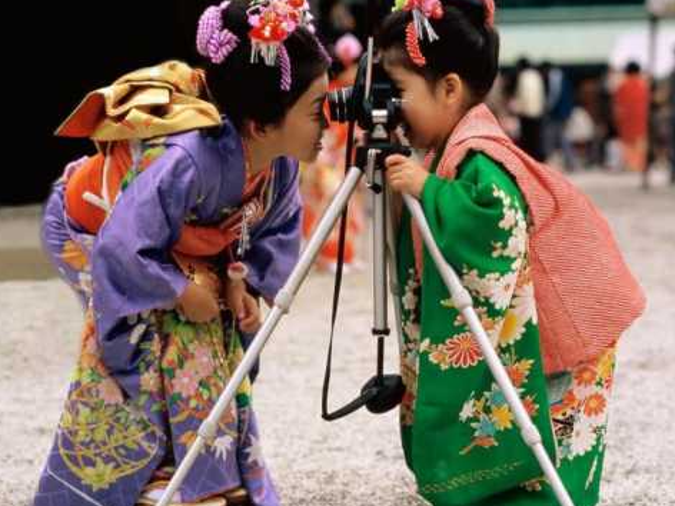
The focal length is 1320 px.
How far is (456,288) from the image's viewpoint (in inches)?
96.6

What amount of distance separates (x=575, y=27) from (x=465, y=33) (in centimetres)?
2558

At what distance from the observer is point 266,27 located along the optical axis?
104 inches

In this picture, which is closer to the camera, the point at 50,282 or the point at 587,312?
the point at 587,312

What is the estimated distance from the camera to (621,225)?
10.8 meters

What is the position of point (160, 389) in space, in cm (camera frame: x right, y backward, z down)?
(-39, -288, 30)

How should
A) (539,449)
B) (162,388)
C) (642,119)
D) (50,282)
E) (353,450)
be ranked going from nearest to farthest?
1. (539,449)
2. (162,388)
3. (353,450)
4. (50,282)
5. (642,119)

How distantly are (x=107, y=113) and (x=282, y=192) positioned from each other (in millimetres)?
454

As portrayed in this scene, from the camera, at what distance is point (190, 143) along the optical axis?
9.00ft

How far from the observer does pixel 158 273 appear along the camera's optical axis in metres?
2.67

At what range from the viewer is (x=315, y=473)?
349cm

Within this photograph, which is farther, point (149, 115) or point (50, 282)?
point (50, 282)

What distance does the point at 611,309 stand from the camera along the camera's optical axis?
2744 millimetres

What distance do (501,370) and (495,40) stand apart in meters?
0.75

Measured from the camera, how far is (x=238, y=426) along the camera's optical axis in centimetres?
301

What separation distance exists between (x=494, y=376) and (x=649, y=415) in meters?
1.77

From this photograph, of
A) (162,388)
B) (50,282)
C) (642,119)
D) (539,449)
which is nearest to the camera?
(539,449)

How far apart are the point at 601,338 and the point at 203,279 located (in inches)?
34.5

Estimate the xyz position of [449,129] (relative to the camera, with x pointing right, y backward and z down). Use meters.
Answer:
(0.24, -2.81, -0.26)

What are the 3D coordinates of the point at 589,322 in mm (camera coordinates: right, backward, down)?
(524, -2727, 144)

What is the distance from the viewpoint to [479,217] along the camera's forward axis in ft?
8.47

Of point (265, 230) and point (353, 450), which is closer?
point (265, 230)

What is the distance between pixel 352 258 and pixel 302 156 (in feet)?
16.6
